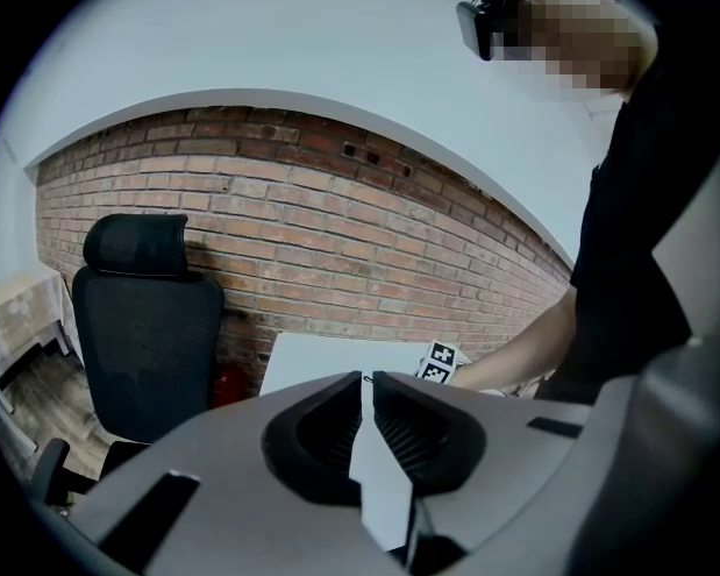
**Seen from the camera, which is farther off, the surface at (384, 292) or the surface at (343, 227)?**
surface at (384, 292)

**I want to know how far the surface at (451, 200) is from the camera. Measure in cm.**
56.2

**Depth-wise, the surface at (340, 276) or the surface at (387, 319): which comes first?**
surface at (340, 276)

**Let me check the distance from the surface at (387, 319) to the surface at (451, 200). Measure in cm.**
51.1

